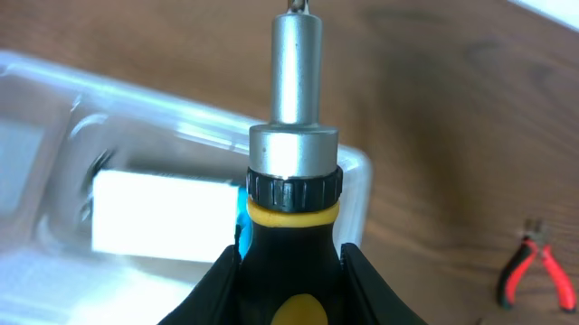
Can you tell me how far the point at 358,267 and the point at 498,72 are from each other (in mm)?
403

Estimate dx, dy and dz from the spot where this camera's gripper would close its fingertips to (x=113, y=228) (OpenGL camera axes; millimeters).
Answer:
(-166, -30, -184)

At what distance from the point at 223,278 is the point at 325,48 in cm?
32.7

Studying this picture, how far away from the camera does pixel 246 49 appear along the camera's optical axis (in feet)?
1.114

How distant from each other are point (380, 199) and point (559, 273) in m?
0.230

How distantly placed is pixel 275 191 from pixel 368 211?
0.923 ft

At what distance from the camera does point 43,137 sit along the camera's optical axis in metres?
0.313

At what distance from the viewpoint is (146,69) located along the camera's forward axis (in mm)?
328

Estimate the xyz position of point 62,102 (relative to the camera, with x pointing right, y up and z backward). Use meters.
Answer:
(-0.245, 0.065, -0.318)

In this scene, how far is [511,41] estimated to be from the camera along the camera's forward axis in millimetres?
367

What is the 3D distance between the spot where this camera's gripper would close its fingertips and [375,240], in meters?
0.264

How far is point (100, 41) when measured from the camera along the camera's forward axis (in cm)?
32.7

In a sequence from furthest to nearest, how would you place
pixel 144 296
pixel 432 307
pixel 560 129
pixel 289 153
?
pixel 560 129
pixel 432 307
pixel 144 296
pixel 289 153

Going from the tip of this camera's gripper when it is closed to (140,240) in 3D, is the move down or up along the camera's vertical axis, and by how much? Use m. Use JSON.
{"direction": "down", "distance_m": 0.042}

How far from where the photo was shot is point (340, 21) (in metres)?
0.352

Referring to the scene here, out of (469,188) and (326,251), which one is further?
(469,188)

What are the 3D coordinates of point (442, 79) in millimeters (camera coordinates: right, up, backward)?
(190, 100, -356)

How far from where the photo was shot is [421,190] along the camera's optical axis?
1.120 ft

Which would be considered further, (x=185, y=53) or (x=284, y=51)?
(x=185, y=53)

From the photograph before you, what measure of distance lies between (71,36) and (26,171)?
0.155 metres

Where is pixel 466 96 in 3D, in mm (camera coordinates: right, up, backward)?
(220, 80, -356)

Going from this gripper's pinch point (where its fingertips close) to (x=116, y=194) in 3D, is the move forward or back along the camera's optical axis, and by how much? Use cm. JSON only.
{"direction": "forward", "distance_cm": 18.1}

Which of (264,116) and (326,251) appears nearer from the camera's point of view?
(326,251)

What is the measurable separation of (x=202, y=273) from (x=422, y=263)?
246 millimetres

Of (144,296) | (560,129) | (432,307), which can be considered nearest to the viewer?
(144,296)

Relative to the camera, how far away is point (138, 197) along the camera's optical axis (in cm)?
27.6

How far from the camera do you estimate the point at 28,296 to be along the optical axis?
11.72 inches
